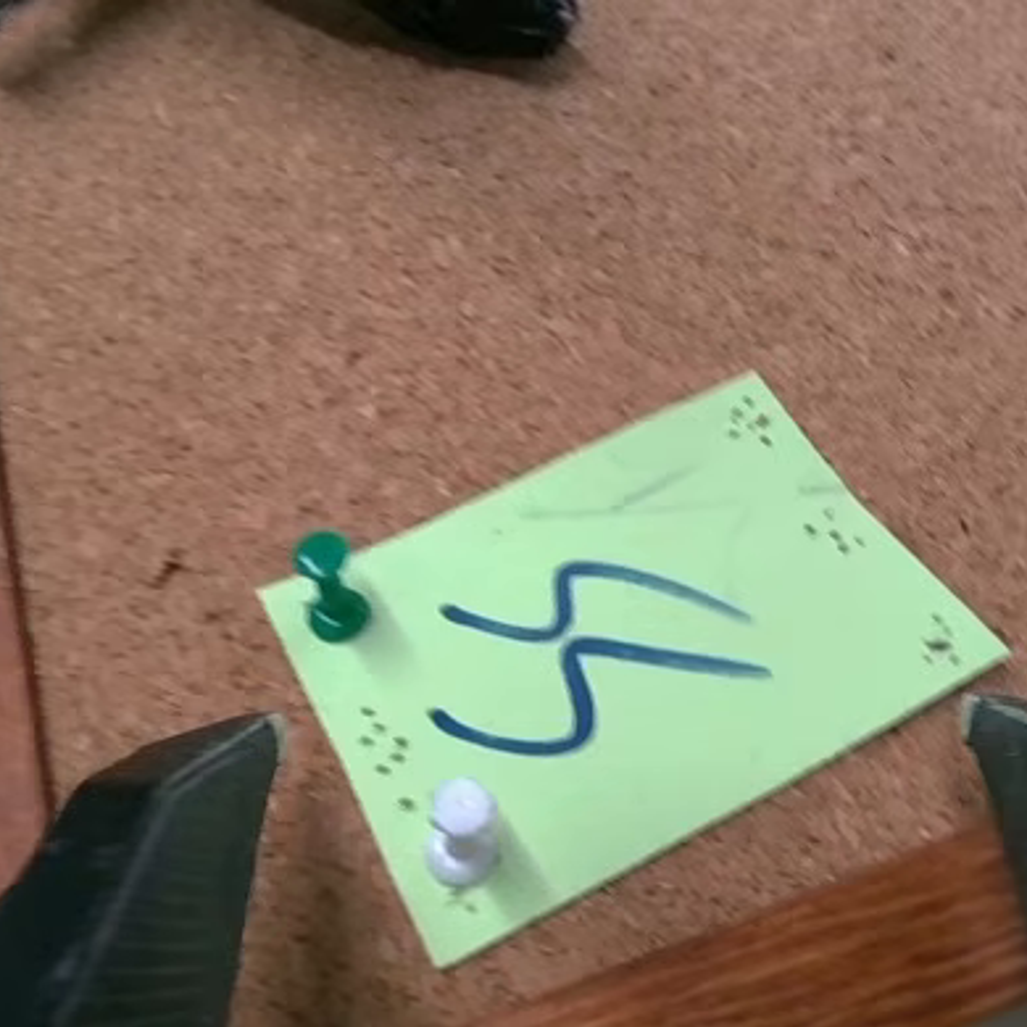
- the green note long side (m): 0.07
- sensor-to-dark handwritten squiggle seen at (588, 646) distance (m): 0.13
- distance camera to the green note (m): 0.13
- point-to-point distance the dark handwritten squiggle seen at (588, 646)–the green pushpin seen at (338, 617) (m): 0.03
